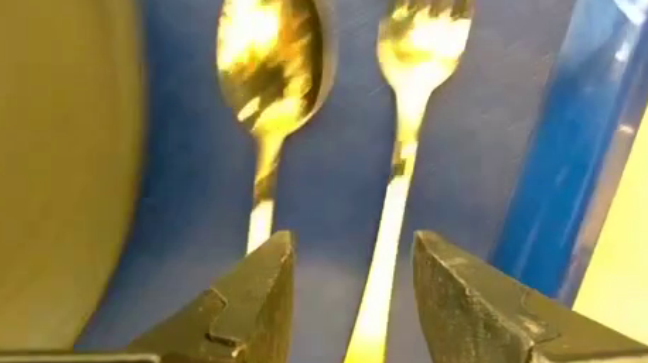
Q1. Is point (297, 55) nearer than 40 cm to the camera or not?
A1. yep

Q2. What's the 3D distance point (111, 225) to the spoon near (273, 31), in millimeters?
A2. I'd say 90 mm.

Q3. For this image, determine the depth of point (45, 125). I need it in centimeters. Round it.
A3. That's 16 cm.

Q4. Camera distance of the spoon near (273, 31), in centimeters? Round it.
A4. 16 cm from the camera.

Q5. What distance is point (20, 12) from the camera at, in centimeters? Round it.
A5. 16 cm or so.

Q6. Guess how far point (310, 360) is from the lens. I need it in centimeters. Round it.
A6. 17 cm from the camera.

